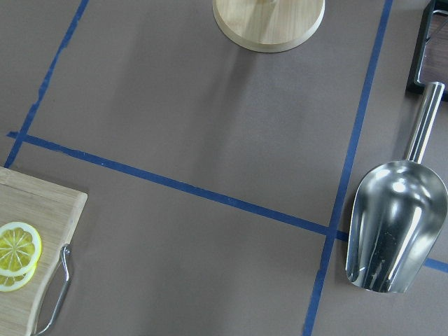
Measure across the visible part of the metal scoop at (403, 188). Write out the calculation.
Real size: about 20.0 cm
Opposite edges: (384, 292), (418, 114)
Size in the image = sqrt((418 - 384)^2 + (292 - 114)^2) = 181 px
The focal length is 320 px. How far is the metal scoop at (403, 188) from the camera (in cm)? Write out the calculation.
Distance = focal length * real size / size in the image = 320 * 20.0 / 181 = 35.4 cm
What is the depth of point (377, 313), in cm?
35.5
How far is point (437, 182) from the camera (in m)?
0.34
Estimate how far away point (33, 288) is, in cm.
35.2
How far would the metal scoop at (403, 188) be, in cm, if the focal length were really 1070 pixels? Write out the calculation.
Distance = focal length * real size / size in the image = 1070 * 20.0 / 181 = 118.2 cm
